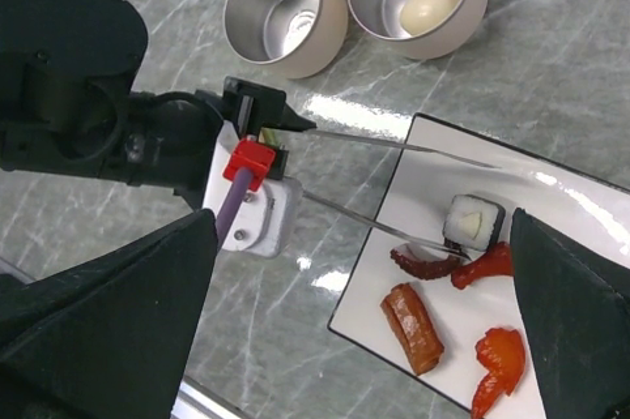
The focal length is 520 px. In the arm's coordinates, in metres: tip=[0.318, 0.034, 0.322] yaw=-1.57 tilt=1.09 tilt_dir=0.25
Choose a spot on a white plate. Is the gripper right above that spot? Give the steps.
White plate: at (613, 221)
Going straight down, the gripper lands at: (536, 235)
Error right in the image ~ 0.060 m
Error up in the image ~ 0.010 m
Image right, in the arm's axes = (cos(yaw), sin(yaw)) = (cos(-1.57), sin(-1.57)) = (0.001, -1.000)
Image up, in the arm's axes = (-sin(yaw), cos(yaw)) = (1.000, 0.001)
Move = error right * image right + error up * image up = 0.060 * (0.001, -1.000) + 0.010 * (1.000, 0.001) = (0.010, -0.060) m
New position = tip + move = (0.318, 0.034) + (0.010, -0.060) = (0.328, -0.026) m
Distance to move = sqrt(0.010**2 + (-0.060)**2) = 0.061 m
Lined up (within 0.02 m)? 0.061 >= 0.02, so no
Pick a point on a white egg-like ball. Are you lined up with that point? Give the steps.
White egg-like ball: at (428, 8)
Going straight down, the gripper lands at: (536, 235)
Error right in the image ~ -0.077 m
Error up in the image ~ 0.196 m
Image right, in the arm's axes = (cos(yaw), sin(yaw)) = (cos(-1.57), sin(-1.57)) = (0.001, -1.000)
Image up, in the arm's axes = (-sin(yaw), cos(yaw)) = (1.000, 0.001)
Move = error right * image right + error up * image up = -0.077 * (0.001, -1.000) + 0.196 * (1.000, 0.001) = (0.196, 0.077) m
New position = tip + move = (0.318, 0.034) + (0.196, 0.077) = (0.514, 0.111) m
Distance to move = sqrt(0.196**2 + 0.077**2) = 0.211 m
Lined up (within 0.02 m)? 0.211 >= 0.02, so no
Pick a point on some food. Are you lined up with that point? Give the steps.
Food: at (404, 311)
Going straight down, the gripper lands at: (536, 235)
Error right in the image ~ -0.109 m
Error up in the image ~ -0.065 m
Image right, in the arm's axes = (cos(yaw), sin(yaw)) = (cos(-1.57), sin(-1.57)) = (0.001, -1.000)
Image up, in the arm's axes = (-sin(yaw), cos(yaw)) = (1.000, 0.001)
Move = error right * image right + error up * image up = -0.109 * (0.001, -1.000) + (-0.065) * (1.000, 0.001) = (-0.065, 0.109) m
New position = tip + move = (0.318, 0.034) + (-0.065, 0.109) = (0.253, 0.143) m
Distance to move = sqrt((-0.065)**2 + 0.109**2) = 0.127 m
Lined up (within 0.02 m)? 0.127 >= 0.02, so no
